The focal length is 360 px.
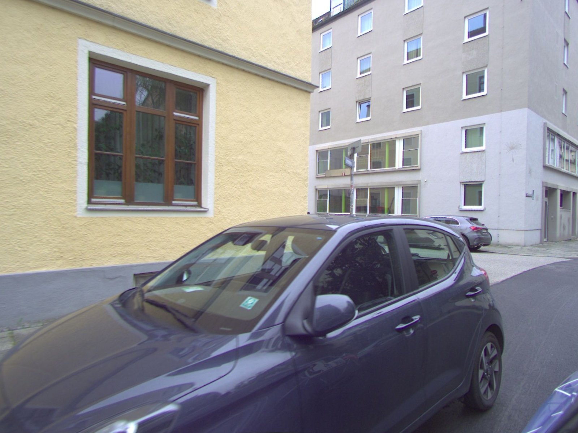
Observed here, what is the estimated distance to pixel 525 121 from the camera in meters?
16.6

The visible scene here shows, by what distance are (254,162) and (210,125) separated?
104 cm

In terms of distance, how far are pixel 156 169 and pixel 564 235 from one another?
22912mm

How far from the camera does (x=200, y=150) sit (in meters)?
5.87

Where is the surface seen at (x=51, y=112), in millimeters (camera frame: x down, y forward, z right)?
(-1238, 4311, -2931)

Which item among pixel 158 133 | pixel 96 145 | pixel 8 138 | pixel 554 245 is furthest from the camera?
pixel 554 245

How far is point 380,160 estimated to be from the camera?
24.6 meters

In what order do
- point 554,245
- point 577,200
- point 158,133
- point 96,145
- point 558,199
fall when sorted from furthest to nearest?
point 577,200
point 558,199
point 554,245
point 158,133
point 96,145

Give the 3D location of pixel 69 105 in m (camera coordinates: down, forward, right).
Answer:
(-1.35, 4.44, -2.79)

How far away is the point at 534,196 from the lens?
1711 cm

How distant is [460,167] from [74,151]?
18470 millimetres

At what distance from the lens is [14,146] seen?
408 centimetres

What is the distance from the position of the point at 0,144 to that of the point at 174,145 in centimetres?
233

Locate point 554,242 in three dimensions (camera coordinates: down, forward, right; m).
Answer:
(1.26, 18.63, 13.44)

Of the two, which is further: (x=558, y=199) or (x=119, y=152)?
(x=558, y=199)

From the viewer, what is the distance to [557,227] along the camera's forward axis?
65.8 ft

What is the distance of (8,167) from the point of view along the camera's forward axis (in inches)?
159

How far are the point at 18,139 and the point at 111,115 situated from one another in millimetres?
1478

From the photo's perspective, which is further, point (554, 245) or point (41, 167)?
point (554, 245)

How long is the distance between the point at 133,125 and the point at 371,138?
62.8 ft

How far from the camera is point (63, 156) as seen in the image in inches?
174

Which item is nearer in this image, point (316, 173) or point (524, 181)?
point (524, 181)

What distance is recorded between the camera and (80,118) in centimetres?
453
